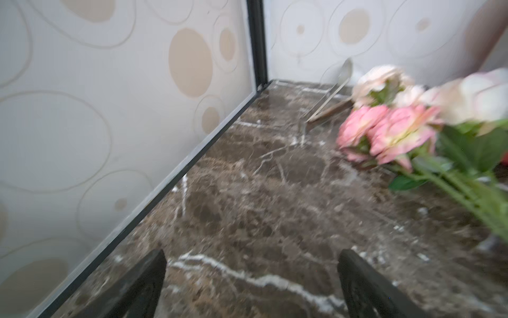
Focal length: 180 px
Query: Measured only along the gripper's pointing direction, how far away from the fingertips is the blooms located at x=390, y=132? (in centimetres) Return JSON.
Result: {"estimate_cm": 12.1}
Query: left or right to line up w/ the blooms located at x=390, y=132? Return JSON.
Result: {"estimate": "right"}
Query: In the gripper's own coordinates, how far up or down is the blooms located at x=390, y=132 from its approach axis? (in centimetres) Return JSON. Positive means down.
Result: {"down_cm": -2.6}
